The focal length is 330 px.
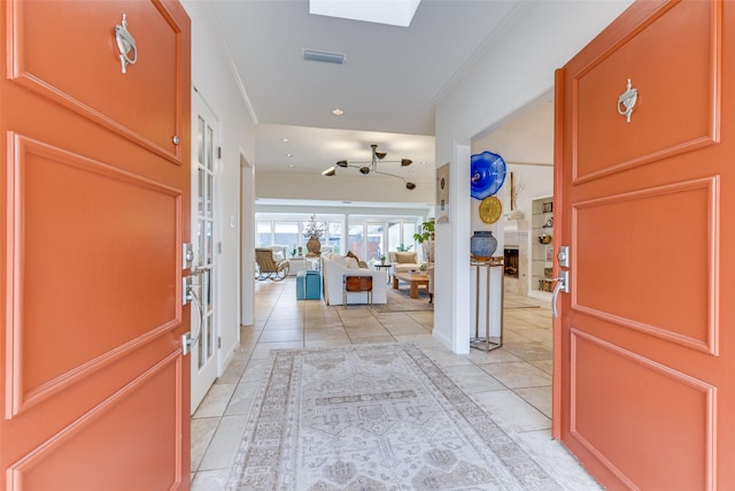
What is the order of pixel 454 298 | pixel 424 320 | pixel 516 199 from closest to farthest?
pixel 454 298
pixel 424 320
pixel 516 199

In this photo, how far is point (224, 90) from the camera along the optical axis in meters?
2.73

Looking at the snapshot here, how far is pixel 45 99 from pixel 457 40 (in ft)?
8.60

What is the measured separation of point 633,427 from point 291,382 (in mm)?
2112

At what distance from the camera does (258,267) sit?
934 cm

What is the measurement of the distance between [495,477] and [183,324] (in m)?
1.54

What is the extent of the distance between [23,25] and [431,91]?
327 centimetres

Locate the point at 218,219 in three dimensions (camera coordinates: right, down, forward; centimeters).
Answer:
(-118, -21, 260)

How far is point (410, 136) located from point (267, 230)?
8036 mm

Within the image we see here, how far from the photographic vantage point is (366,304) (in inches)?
226

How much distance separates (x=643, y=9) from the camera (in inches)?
47.9

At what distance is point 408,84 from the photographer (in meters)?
3.23

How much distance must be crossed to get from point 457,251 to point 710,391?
2196mm

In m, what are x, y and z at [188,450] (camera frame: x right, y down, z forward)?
(-0.73, 0.84, 1.34)

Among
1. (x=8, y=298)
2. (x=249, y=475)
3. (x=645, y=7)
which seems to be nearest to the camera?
(x=8, y=298)

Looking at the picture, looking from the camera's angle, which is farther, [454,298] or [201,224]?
[454,298]

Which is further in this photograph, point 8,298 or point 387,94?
point 387,94

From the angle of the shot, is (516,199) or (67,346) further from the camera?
(516,199)

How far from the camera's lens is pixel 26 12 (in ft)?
2.02

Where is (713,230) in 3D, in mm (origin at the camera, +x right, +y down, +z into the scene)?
(1041, -45, 983)

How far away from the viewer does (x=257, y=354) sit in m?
3.19

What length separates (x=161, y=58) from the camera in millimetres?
1103

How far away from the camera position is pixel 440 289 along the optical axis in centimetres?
354
